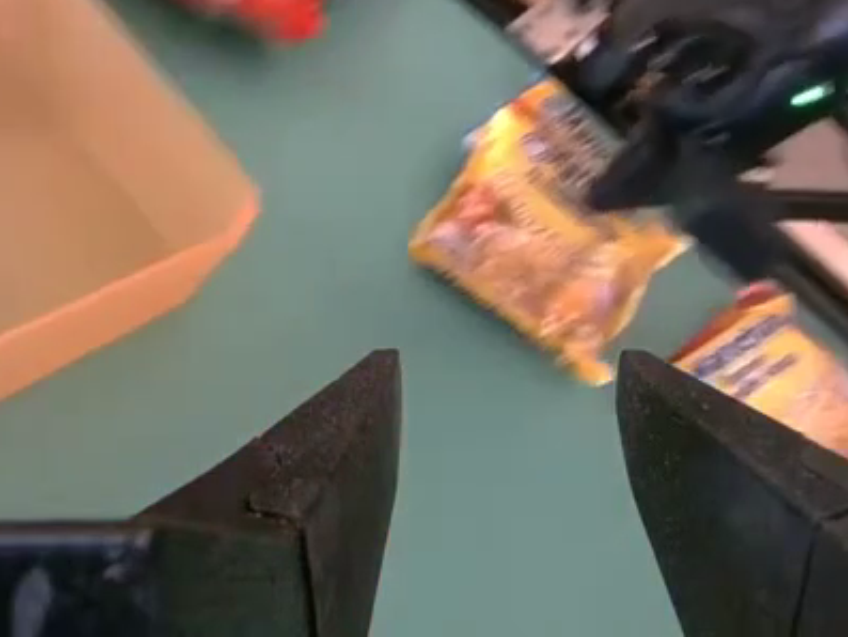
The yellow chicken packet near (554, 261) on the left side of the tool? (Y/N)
N
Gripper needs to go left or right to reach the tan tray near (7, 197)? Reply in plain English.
To grasp the tan tray near (7, 197), the jaws have to slide left.
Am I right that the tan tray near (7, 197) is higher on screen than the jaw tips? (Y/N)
Y.
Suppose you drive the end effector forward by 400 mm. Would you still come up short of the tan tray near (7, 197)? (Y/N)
N
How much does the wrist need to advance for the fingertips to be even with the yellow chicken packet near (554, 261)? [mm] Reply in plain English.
The fingertips would come level with the yellow chicken packet near (554, 261) after a forward move of 268 mm.
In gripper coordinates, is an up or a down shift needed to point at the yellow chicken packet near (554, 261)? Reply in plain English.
In the end effector's frame, pointing straight at the yellow chicken packet near (554, 261) requires the gripper to move down.
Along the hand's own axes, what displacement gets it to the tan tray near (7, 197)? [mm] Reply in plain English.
Measured from the fingertips in the end effector's frame, the tan tray near (7, 197) lies 201 mm left, 21 mm down and 190 mm forward.
